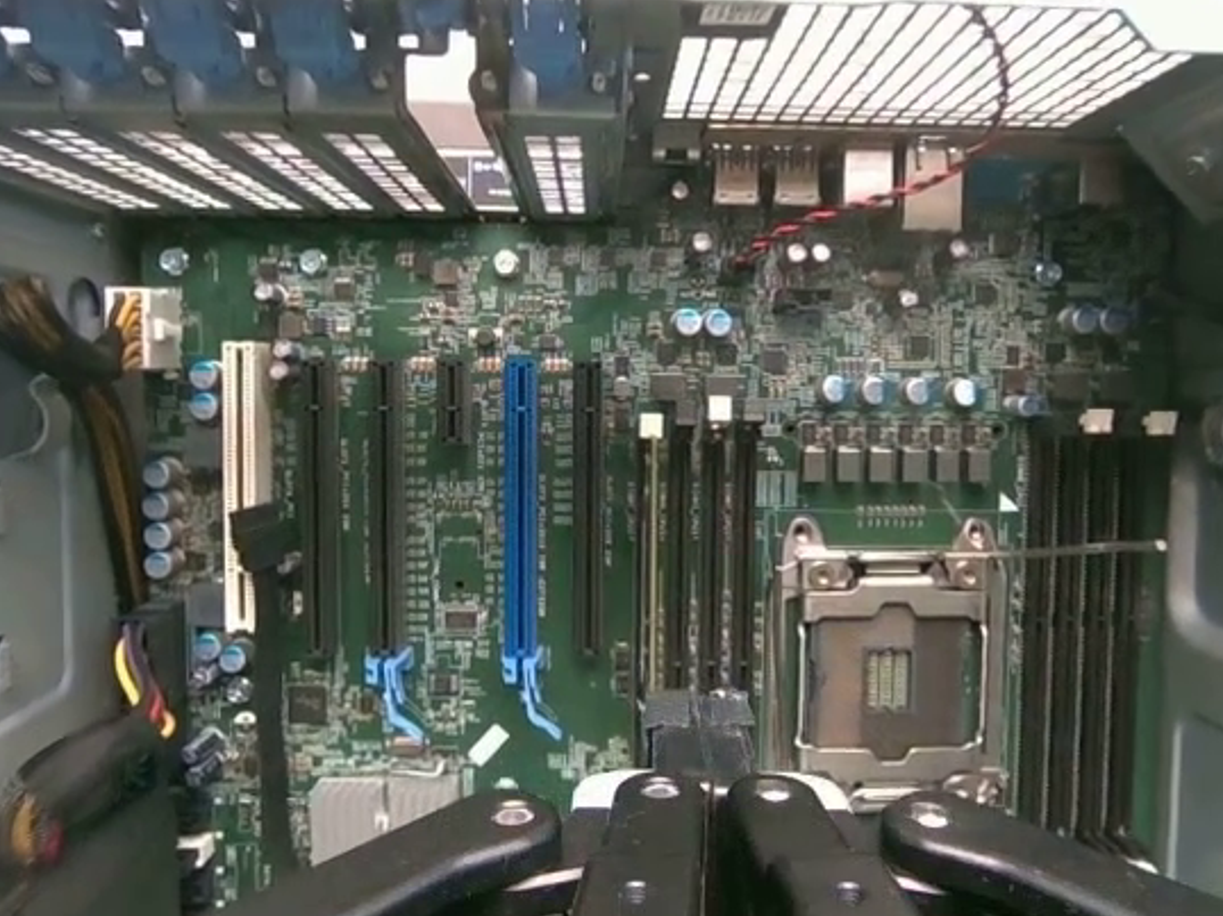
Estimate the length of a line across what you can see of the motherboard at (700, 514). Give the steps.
Actual size ≈ 30.8 cm
Opposite edges: (148, 565), (1128, 475)
Size in the image = √((1128 - 148)² + (565 - 475)²) = 984 px
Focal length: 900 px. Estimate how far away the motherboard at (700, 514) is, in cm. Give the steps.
Distance = focal length × actual size / size in the image = 900 × 30.8 / 984 = 28.2 cm
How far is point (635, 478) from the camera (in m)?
0.282
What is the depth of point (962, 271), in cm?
28.5
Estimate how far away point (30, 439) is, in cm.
22.7
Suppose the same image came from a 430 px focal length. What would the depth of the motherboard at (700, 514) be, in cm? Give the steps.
Distance = focal length × actual size / size in the image = 430 × 30.8 / 984 = 13.5 cm
